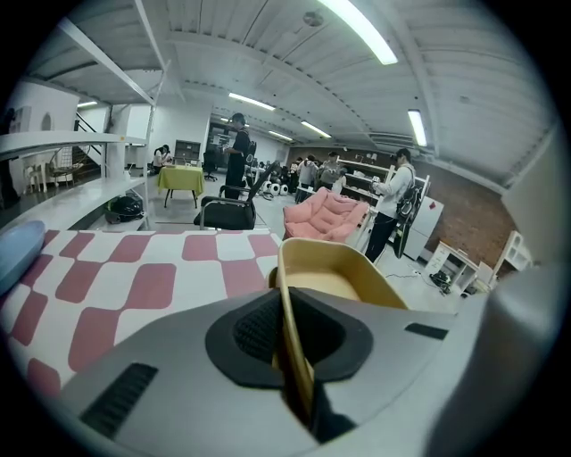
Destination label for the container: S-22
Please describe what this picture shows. The picture shows a gripper holding a yellowish container beside a checkered surface in a large indoor room, with several people, shelves and furniture in the background.
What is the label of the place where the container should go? The container should go to the place labelled S-22.
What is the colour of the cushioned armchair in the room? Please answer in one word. Pink
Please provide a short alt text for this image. A gripper grasps a container in a busy workshop-like room.
Calculate the distance from the spot at 357,294 to the point near 332,269. Report lengths in cm. Return JSON. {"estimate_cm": 4.6}
